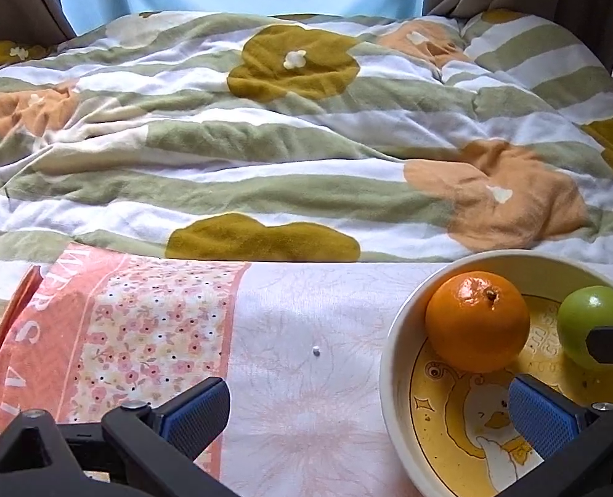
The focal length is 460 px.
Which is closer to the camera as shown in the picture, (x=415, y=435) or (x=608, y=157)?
(x=415, y=435)

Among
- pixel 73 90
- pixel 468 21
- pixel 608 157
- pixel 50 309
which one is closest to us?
pixel 50 309

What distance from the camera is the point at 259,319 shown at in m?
0.303

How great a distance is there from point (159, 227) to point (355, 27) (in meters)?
0.749

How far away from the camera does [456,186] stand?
0.632 m

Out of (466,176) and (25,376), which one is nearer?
(25,376)

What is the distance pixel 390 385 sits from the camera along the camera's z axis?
0.751 feet

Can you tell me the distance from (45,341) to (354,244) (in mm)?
388

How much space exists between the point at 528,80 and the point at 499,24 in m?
0.193

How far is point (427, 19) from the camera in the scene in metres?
1.067

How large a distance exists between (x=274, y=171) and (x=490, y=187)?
324mm

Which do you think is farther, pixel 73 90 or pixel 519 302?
pixel 73 90

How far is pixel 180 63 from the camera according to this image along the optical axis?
0.914 metres

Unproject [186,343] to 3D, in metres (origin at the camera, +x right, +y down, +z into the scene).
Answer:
(-0.080, 0.061, 0.292)

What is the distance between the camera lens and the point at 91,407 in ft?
0.855

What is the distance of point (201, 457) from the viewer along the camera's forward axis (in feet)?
0.786

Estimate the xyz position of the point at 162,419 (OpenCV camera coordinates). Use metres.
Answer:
(-0.038, 0.043, 0.108)

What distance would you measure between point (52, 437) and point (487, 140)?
755mm

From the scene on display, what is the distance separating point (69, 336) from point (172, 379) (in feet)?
0.304

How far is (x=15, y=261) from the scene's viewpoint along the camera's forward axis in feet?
2.024

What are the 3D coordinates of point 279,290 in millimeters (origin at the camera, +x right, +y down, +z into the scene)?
(-19, 29, 322)

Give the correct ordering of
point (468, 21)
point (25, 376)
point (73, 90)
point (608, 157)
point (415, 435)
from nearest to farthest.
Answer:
point (415, 435), point (25, 376), point (608, 157), point (73, 90), point (468, 21)

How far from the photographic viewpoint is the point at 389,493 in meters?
0.221
